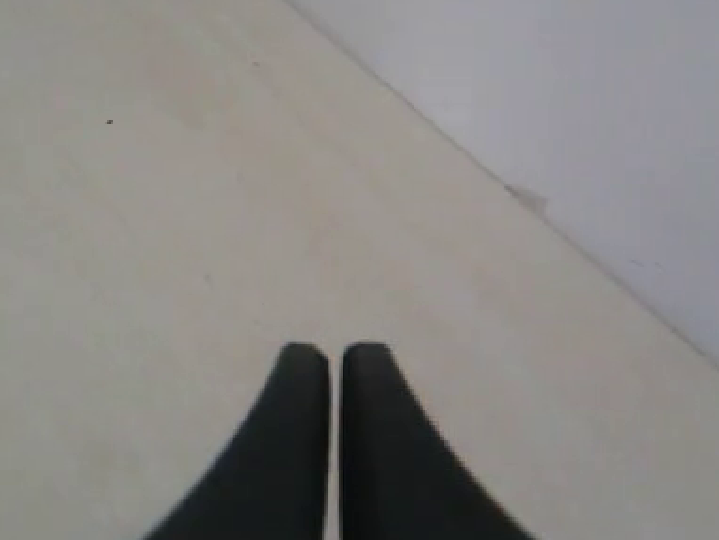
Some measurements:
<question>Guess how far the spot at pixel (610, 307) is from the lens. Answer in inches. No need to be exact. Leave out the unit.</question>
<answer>16</answer>
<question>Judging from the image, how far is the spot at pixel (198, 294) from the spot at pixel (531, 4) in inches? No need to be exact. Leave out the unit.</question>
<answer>7</answer>
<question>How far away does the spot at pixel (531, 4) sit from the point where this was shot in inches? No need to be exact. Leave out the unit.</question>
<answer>15</answer>
